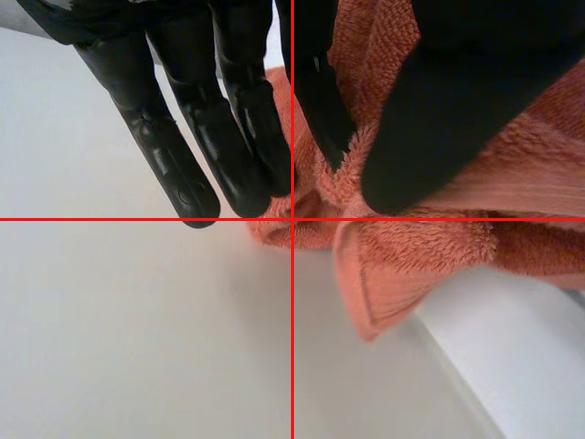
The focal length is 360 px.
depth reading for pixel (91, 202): 279 millimeters
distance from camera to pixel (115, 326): 214 millimeters
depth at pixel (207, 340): 220 millimeters
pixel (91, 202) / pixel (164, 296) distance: 107 millimeters
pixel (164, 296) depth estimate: 235 millimeters
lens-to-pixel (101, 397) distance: 187 millimeters
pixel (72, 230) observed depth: 256 millimeters
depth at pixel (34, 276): 225 millimeters
